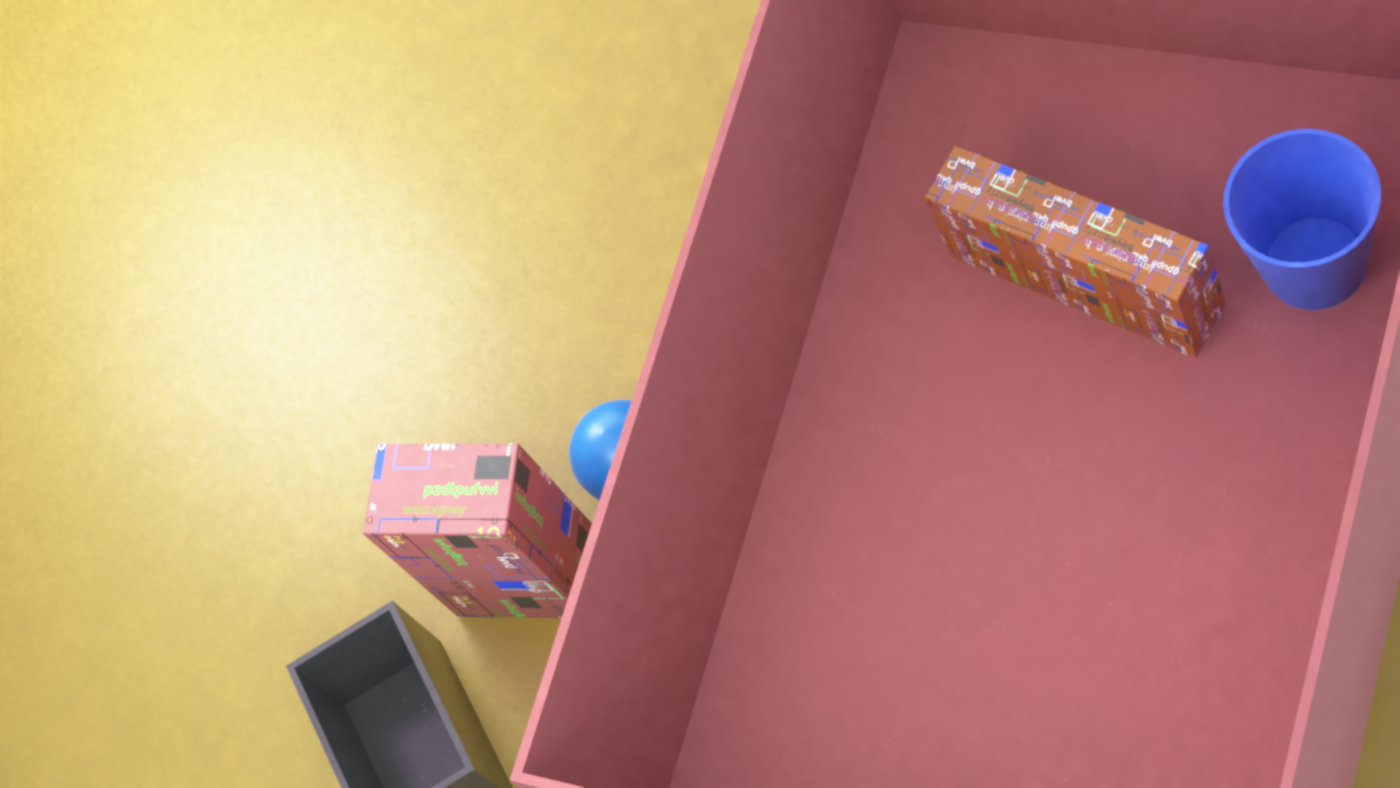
For this image, determine the depth of the cup at pixel (x=1305, y=215).
A) 3.3 feet
B) 5.6 feet
Answer: B
Given 3 feet, is the box at pixel (x=477, y=527) nearer the camera than that?
A) Yes
B) No
Answer: B
The point at (x=120, y=405) is how far from the camera?
A) 19.1 feet
B) 6.3 feet
C) 10.9 feet
Answer: B
What's the camera's distance to the point at (x=946, y=180)?
A) 2.7 feet
B) 11.6 feet
C) 5.5 feet
D) 24.3 feet
Answer: C
